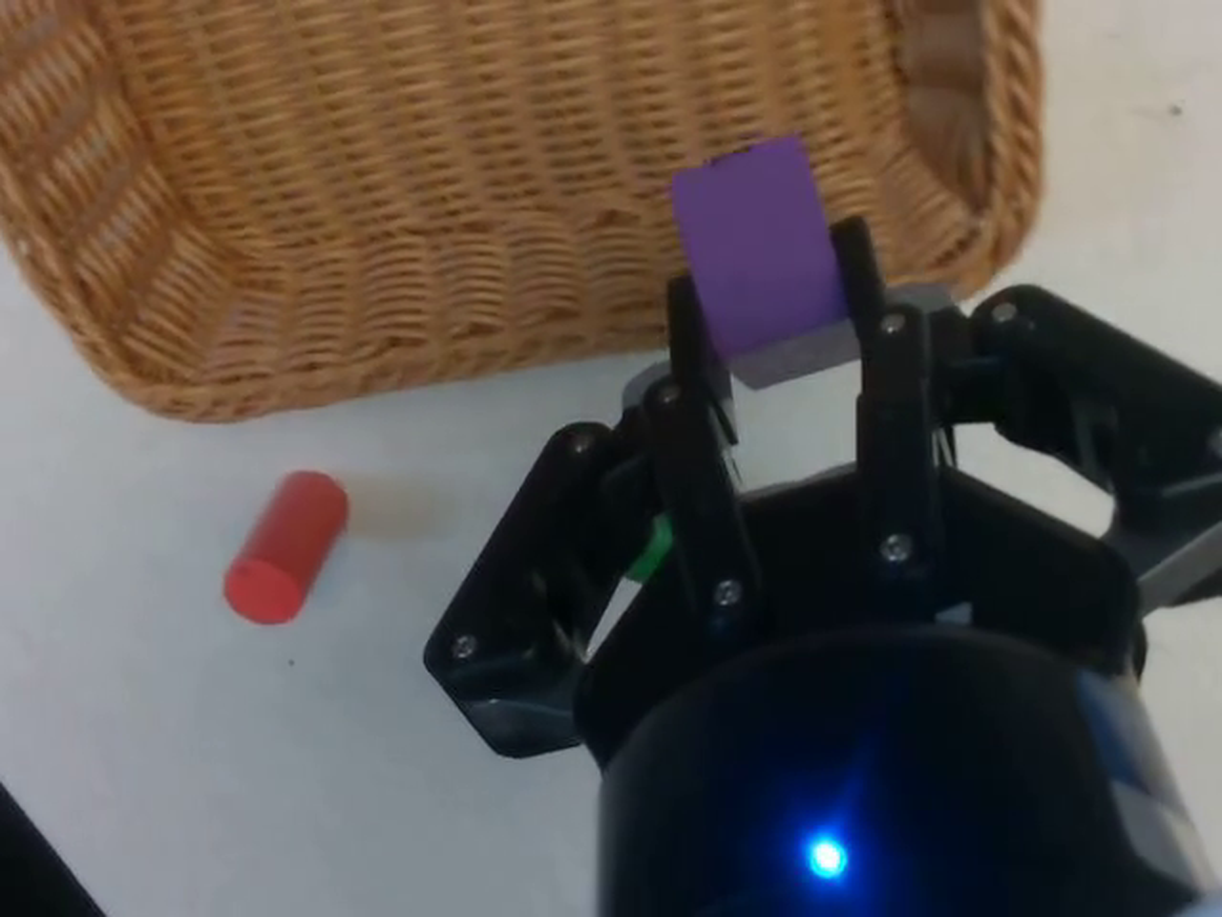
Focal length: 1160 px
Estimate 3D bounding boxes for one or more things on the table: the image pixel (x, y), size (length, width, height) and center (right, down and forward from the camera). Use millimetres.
1. red cylinder: [283, 554], [33, 29, 55], [-120, 31, 440] mm

